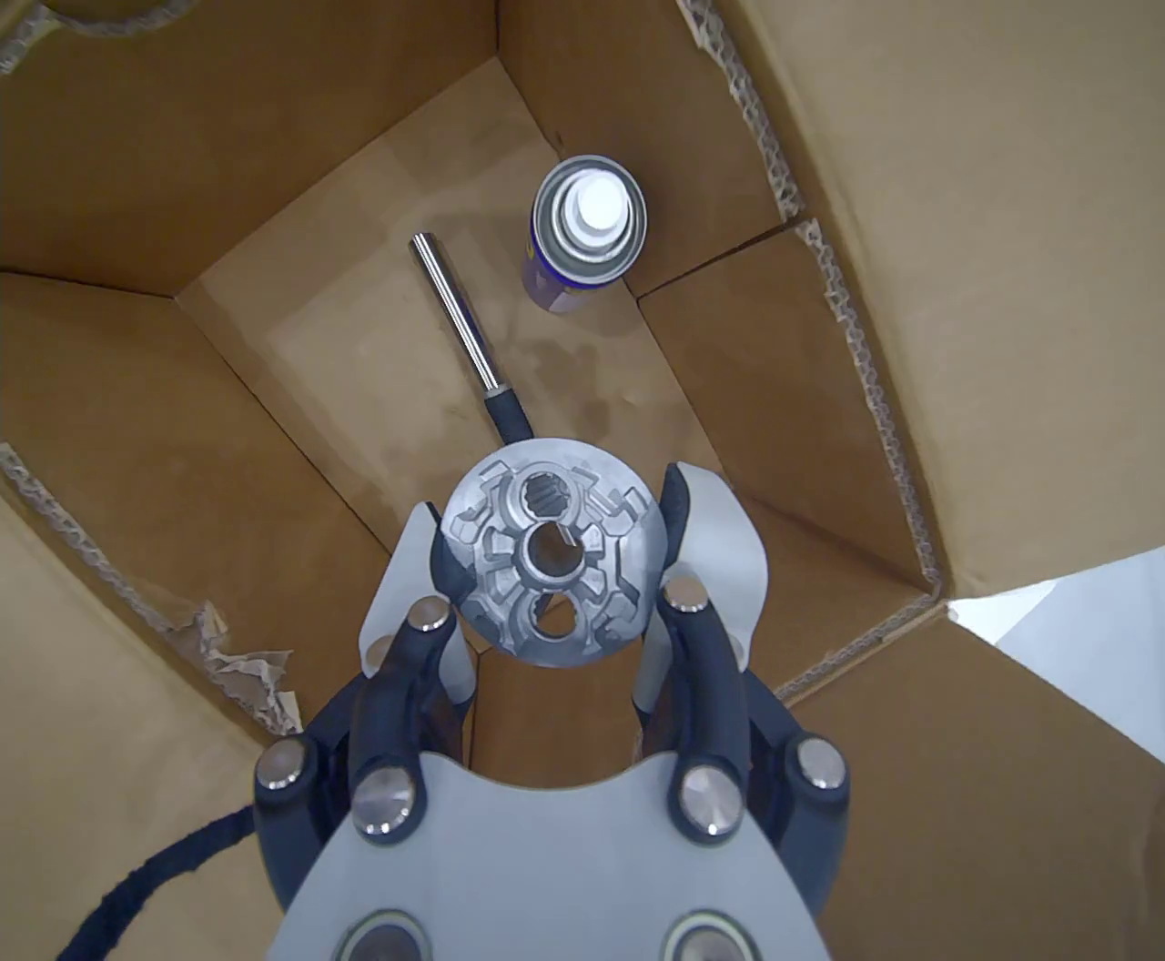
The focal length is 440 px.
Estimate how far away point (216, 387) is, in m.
0.228
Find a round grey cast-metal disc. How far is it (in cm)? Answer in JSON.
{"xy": [511, 596], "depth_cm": 11.1}
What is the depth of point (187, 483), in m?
0.180
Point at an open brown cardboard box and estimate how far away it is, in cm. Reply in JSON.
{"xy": [821, 272], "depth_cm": 11.6}
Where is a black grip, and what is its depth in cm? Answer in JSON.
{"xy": [509, 417], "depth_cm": 25.6}
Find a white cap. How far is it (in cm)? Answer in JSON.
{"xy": [588, 222], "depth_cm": 14.8}
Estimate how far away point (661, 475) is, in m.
0.298
